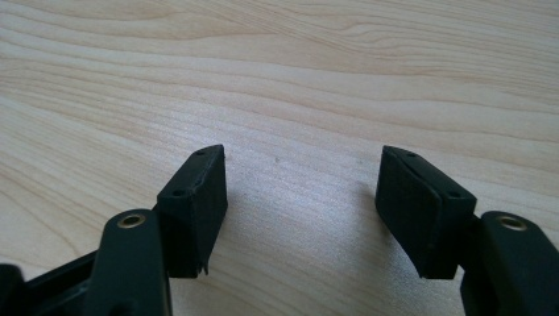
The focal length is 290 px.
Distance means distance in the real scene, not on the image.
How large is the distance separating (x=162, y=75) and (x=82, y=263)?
0.10m

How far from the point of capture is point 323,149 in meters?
0.12

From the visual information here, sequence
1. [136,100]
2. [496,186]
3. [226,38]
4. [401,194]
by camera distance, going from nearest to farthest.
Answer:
[401,194] → [496,186] → [136,100] → [226,38]

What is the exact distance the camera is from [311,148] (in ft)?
0.39

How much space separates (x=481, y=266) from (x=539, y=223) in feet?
0.22

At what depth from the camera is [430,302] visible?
0.09 m

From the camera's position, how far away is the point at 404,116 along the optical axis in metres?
0.13

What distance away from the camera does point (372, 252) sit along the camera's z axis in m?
0.10

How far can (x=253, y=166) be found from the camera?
0.11 m

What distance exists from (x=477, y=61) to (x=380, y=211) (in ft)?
0.34

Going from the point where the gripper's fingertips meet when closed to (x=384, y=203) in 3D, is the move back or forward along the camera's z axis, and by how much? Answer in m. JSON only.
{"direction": "back", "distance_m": 0.020}

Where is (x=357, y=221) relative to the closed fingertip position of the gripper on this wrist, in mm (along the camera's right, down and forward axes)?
(19, 16, -10)

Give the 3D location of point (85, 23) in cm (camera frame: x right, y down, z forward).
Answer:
(-10.8, -7.5, 15.8)

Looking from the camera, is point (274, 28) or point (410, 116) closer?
point (410, 116)

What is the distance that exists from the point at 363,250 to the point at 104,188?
9.8 cm

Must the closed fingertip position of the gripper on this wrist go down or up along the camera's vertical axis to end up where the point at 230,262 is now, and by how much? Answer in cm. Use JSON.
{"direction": "down", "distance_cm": 2.9}

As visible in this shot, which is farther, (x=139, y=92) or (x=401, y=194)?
(x=139, y=92)

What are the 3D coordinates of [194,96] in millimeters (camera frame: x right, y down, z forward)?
(-39, -28, 131)

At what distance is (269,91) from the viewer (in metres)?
0.13

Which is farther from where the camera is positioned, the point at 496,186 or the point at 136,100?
the point at 136,100

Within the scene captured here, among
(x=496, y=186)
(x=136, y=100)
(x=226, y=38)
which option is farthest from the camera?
(x=226, y=38)

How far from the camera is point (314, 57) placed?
5.68 inches

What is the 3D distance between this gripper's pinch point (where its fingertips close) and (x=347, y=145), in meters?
0.02

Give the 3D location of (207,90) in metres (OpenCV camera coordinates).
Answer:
(-0.033, -0.032, 0.134)

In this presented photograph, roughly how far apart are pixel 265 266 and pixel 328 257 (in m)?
0.02

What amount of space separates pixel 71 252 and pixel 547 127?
0.639 feet

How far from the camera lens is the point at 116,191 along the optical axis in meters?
0.11
